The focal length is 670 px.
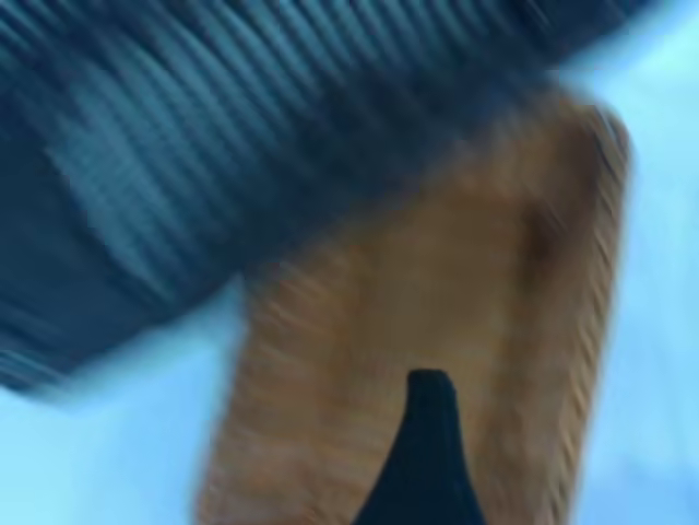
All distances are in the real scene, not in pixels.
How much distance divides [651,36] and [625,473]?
0.31m

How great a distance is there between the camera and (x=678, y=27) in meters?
0.48

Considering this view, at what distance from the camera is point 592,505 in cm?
43.6

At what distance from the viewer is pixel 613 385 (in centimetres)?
45.0

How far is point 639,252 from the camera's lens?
18.28 inches

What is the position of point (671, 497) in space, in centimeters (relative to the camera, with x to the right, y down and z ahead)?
(19.8, 14.3, 42.7)

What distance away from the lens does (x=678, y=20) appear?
0.48 meters

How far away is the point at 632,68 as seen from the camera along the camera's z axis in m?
0.49

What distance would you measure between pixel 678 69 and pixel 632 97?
36mm

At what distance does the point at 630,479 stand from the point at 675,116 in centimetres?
25.1

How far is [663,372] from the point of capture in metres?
0.44

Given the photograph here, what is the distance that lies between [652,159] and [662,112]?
0.116ft

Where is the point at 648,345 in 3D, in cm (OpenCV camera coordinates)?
(19.4, 4.9, 44.9)

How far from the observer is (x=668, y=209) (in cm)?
46.4

